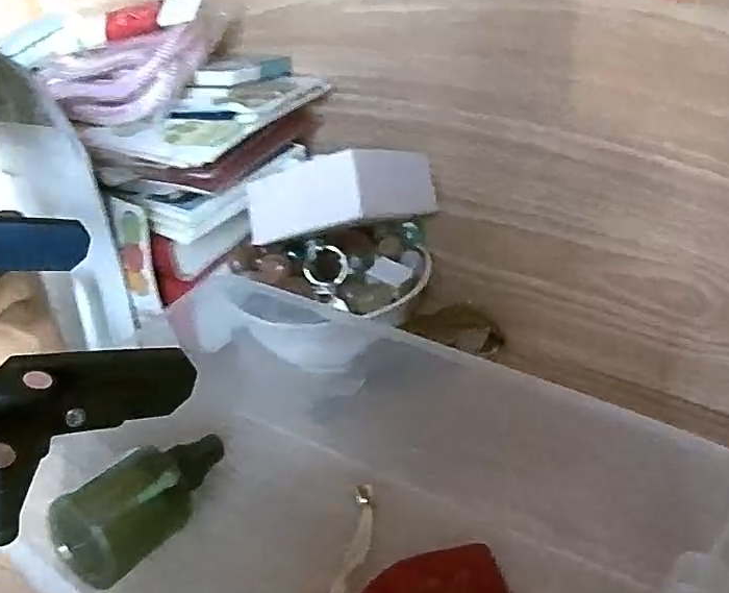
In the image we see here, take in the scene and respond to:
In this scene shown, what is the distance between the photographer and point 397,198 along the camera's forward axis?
0.32 meters

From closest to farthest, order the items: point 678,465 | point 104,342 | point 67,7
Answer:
point 678,465, point 104,342, point 67,7

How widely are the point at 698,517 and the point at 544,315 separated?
0.540 ft

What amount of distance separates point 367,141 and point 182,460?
0.20m

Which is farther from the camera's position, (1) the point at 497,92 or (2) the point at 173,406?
(1) the point at 497,92

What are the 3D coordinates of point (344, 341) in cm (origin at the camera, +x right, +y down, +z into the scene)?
(-0.9, 1.9, 27.9)

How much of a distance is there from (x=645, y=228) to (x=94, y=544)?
0.29 metres

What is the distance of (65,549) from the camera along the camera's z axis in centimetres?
22.0

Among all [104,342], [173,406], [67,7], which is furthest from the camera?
[67,7]

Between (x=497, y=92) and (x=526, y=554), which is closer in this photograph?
(x=526, y=554)

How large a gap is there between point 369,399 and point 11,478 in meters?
0.20

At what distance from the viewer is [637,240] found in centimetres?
30.5

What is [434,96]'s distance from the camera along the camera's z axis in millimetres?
331

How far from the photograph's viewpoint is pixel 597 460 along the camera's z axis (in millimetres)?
225

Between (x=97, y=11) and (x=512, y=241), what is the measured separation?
1.163 feet

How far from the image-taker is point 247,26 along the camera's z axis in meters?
0.37

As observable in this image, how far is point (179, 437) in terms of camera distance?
31.8 centimetres

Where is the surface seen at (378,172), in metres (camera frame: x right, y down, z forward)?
(0.005, -0.060, 0.311)

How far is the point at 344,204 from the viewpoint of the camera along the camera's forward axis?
0.987ft

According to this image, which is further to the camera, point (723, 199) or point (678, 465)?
point (723, 199)

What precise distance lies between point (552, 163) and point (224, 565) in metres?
0.24

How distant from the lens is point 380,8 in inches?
12.70

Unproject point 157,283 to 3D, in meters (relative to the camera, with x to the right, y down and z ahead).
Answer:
(-0.111, -0.011, 0.336)
